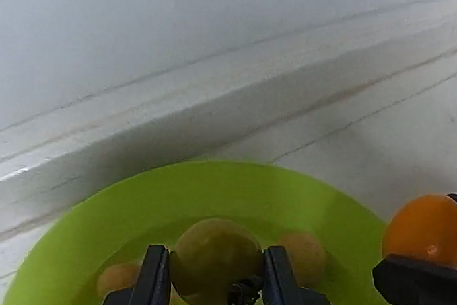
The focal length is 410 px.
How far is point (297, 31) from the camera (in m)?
0.271
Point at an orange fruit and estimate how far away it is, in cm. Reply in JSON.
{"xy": [430, 229], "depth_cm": 12.4}
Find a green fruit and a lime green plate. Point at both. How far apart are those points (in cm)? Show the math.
Green fruit: pixel (214, 253), depth ≈ 10.9 cm
Lime green plate: pixel (100, 231), depth ≈ 21.3 cm
Gap across the image ≈ 6.4 cm
Depth gap = 21.3 - 10.9 = 10.4 cm
Straight-line distance = √(gap across the image² + depth gap²) = √(6.4² + 10.4²) = 12.2 cm
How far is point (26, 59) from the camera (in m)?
0.184
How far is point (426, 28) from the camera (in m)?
0.327
